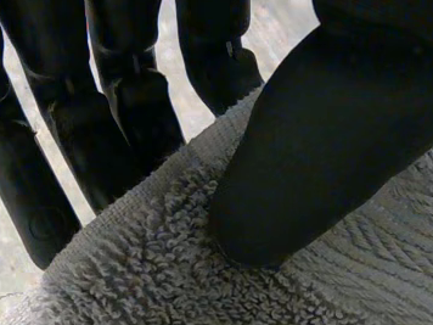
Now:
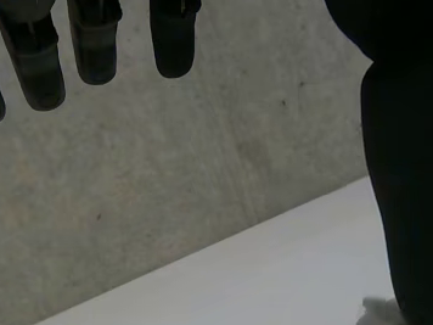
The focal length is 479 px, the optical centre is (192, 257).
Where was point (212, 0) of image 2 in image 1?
out of view
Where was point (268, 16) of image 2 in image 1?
out of view
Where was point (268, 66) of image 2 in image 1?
out of view
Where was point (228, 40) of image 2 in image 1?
out of view
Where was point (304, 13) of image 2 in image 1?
out of view
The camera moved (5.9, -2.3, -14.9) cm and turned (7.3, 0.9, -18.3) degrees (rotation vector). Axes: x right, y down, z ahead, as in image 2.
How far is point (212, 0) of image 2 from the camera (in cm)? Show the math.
Same point in image 1: out of view, so can't triangulate
Depth: about 63.4 cm
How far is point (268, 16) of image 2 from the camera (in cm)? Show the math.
Same point in image 1: out of view, so can't triangulate
Depth: about 65.8 cm
